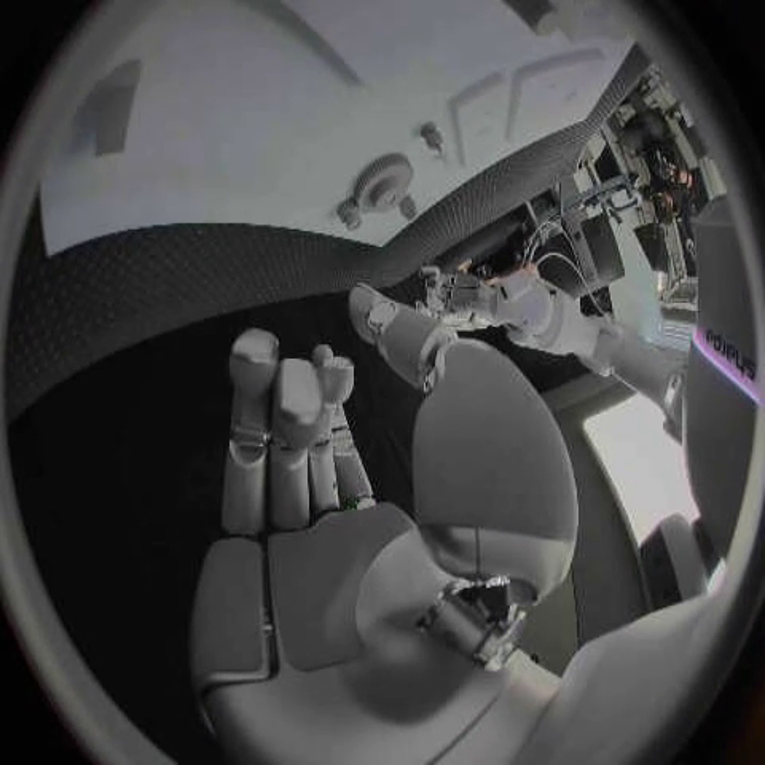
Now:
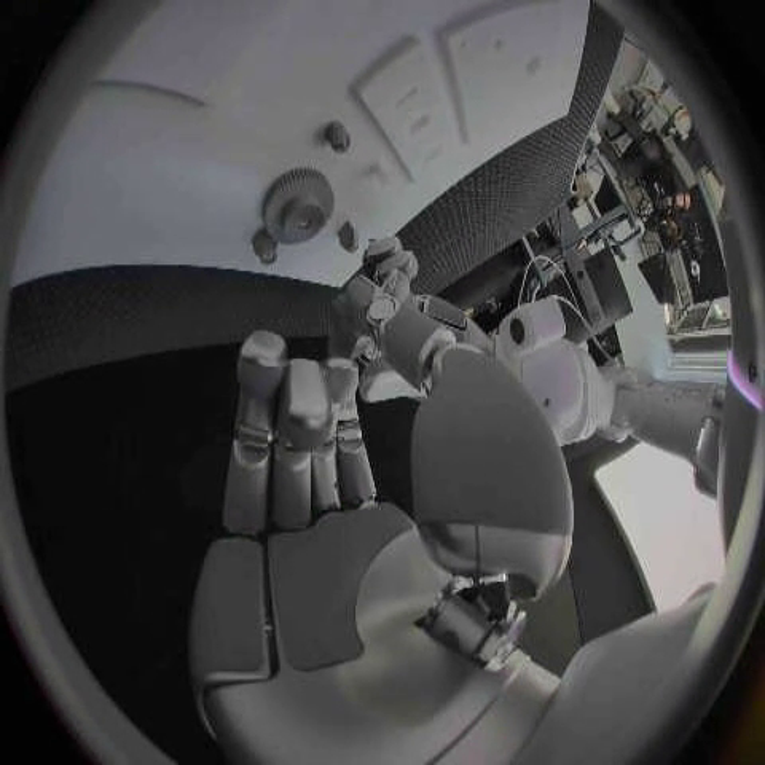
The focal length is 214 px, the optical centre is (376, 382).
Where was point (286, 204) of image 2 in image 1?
[379, 183]
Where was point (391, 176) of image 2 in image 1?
[449, 162]
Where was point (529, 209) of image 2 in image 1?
[538, 182]
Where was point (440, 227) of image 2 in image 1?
[467, 198]
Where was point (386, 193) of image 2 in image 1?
[441, 174]
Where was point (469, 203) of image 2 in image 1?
[493, 180]
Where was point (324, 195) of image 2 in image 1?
[408, 178]
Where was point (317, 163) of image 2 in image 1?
[408, 151]
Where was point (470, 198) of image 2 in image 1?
[495, 177]
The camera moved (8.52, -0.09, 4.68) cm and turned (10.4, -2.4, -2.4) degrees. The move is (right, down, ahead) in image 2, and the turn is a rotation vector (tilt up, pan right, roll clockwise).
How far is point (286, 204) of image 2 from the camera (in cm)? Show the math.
In image 1: (379, 183)
Lens distortion: too large to triangulate
Depth by eye ≈ 13.4 cm
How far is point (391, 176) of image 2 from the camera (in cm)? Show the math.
In image 1: (449, 162)
Lens distortion: too large to triangulate
Depth by eye ≈ 17.0 cm
